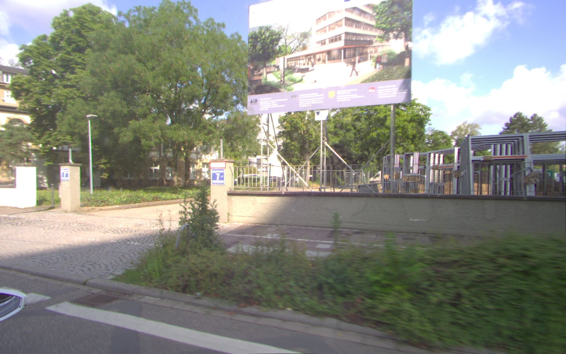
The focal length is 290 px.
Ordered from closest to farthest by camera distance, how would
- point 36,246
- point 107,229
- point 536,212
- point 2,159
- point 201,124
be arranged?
1. point 536,212
2. point 36,246
3. point 107,229
4. point 201,124
5. point 2,159

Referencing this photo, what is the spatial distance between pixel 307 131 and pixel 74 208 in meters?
26.1

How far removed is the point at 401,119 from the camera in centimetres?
3037

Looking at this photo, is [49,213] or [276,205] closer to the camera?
[276,205]

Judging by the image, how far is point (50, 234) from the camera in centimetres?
834

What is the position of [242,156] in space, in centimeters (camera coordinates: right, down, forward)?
(-331, -199, 2333)

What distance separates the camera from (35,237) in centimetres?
792

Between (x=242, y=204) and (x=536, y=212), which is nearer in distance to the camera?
(x=536, y=212)

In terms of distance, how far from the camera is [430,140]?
247 ft

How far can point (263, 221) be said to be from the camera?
29.5 ft

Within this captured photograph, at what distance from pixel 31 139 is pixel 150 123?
13.8 meters

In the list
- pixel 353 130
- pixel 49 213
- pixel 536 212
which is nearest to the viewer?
pixel 536 212

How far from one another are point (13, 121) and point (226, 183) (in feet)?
81.2

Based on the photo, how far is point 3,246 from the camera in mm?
7108

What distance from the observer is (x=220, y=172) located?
9.48m

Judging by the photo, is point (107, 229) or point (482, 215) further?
point (107, 229)

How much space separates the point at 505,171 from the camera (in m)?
8.19

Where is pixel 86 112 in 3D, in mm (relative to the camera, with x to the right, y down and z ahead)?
(-13753, -4672, 20225)

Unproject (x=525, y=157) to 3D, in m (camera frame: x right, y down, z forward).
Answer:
(6.31, -0.64, 7.54)

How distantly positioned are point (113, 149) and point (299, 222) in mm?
18042

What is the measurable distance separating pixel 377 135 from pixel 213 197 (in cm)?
2612

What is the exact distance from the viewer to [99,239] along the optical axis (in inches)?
301

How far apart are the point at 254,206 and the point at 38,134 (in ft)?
83.2
